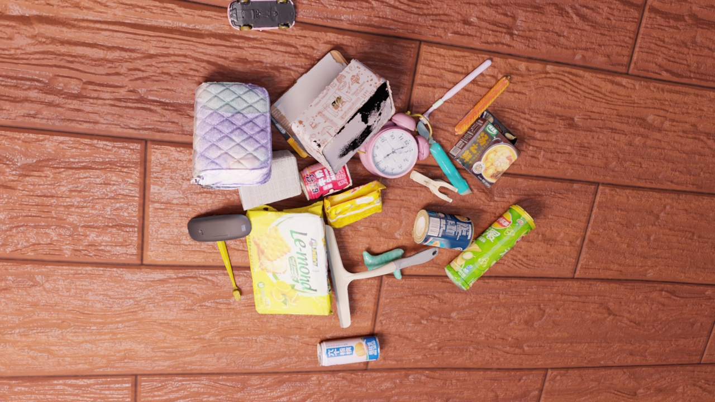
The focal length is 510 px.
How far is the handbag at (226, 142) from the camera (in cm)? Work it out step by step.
Edge pixels: (231, 82), (231, 189)
Actual size across the line of sight ~ 18.8 cm
Apparent size = 189 - 82 = 107 px
Depth = focal length * actual size / apparent size = 510 * 18.8 / 107 = 89.6 cm
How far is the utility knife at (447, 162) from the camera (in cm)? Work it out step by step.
Edge pixels: (417, 123), (467, 194)
Actual size across the line of sight ~ 18.4 cm
Apparent size = sqrt((467 - 417)**2 + (194 - 123)**2) = 87 px
Depth = focal length * actual size / apparent size = 510 * 18.4 / 87 = 107.9 cm
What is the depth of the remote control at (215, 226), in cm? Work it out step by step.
Edge pixels: (188, 230), (251, 225)
Actual size across the line of sight ~ 12.2 cm
Apparent size = sqrt((251 - 188)**2 + (230 - 225)**2) = 63 px
Depth = focal length * actual size / apparent size = 510 * 12.2 / 63 = 98.8 cm
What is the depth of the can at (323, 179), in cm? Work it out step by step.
Edge pixels: (301, 186), (348, 170)
Actual size across the line of sight ~ 9.9 cm
Apparent size = sqrt((348 - 301)**2 + (186 - 170)**2) = 50 px
Depth = focal length * actual size / apparent size = 510 * 9.9 / 50 = 101.0 cm
